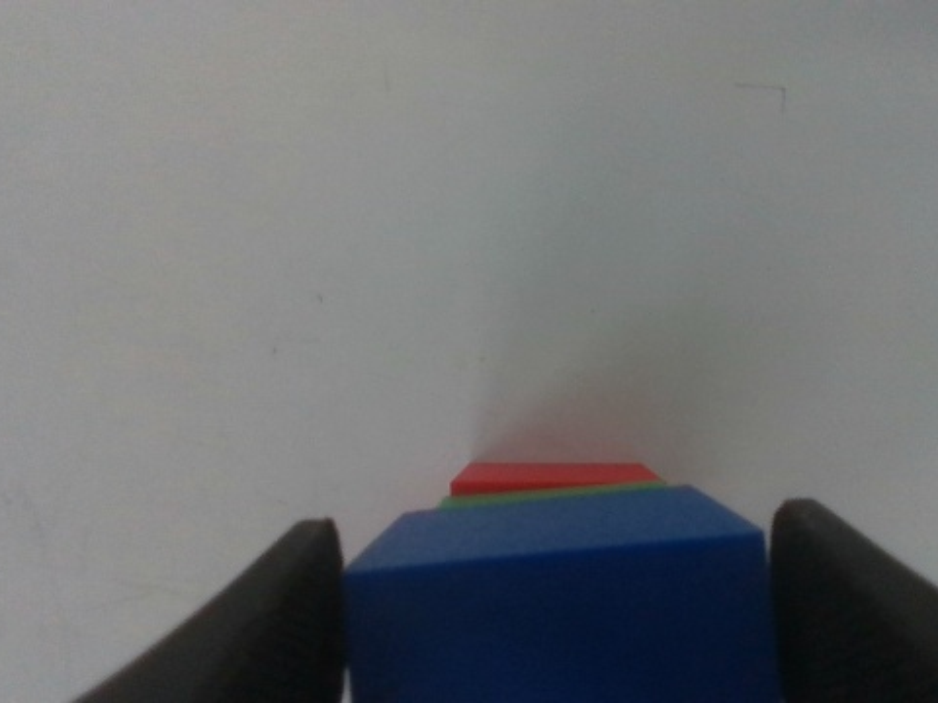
[request] Robot, how far are your fingertips from the blue cube seen at 559,616? Give it in inches. Just the number.
[reply] 0.4
